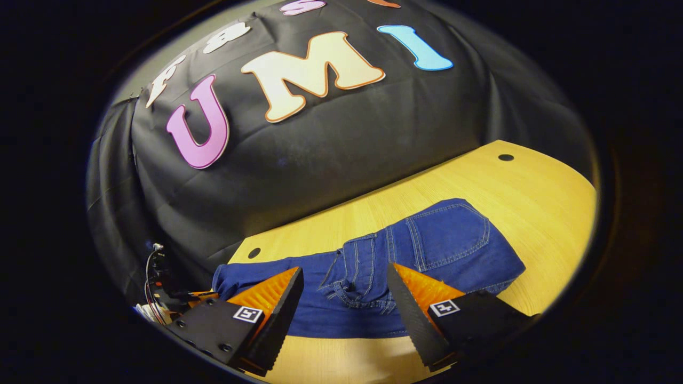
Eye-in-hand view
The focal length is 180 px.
Tell me how far into the scene the surface at (443, 81) sits, measured from the camera. I need it in millimeters. -> 347 mm.
At what distance from the camera does the surface at (324, 81) appear, in millimeters? -> 355 mm.
Compare the depth of the surface at (463, 242) and the surface at (328, 285); which is closer to the camera? -> The surface at (463, 242).
Tell me: the surface at (316, 201) or the surface at (373, 301), which is nearer the camera? -> The surface at (373, 301).
What is the direct line distance between the surface at (324, 81) and the surface at (328, 285), in millimeters? -> 514 mm.
At what distance from the camera does the surface at (317, 206) appear, in millimeters? -> 513 mm.
